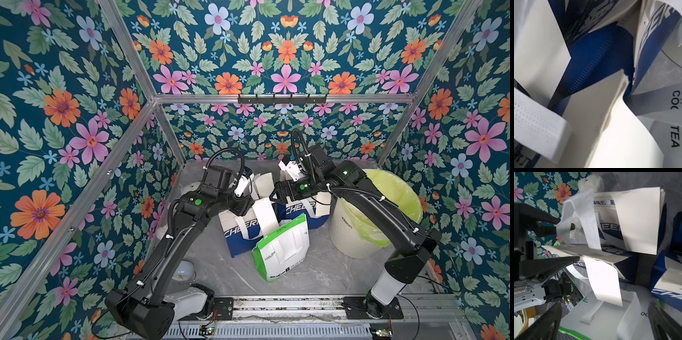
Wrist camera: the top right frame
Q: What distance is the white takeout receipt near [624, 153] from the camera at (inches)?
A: 6.3 in
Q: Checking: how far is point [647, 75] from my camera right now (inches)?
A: 18.1 in
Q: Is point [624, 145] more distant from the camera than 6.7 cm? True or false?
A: true
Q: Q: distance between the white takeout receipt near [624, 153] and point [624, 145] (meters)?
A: 0.005 m
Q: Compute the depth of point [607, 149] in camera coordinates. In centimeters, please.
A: 14.1 cm
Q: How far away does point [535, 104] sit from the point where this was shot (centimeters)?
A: 10.3 cm
